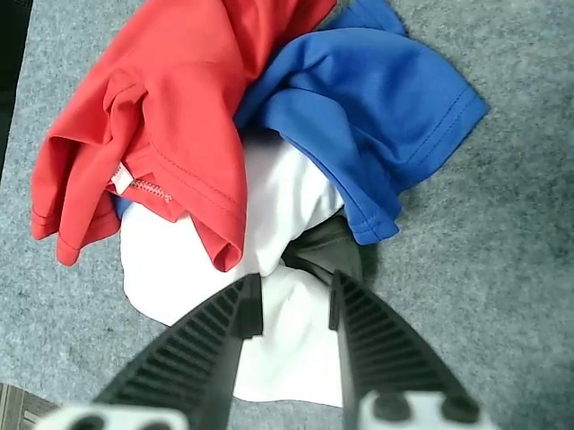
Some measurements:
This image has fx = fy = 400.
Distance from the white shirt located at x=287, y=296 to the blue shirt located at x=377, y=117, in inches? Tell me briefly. Looks like 4.8 in.
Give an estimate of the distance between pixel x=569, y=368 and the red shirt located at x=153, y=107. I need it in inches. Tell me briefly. Close to 10.3 in.
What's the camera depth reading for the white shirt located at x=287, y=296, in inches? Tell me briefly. Its depth is about 9.5 in.
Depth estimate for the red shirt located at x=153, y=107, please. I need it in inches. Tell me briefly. Roughly 7.9 in.
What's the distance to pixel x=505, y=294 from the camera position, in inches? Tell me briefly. Maybe 9.2 in.
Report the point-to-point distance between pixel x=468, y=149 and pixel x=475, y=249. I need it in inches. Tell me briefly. About 2.4 in, straight-line.
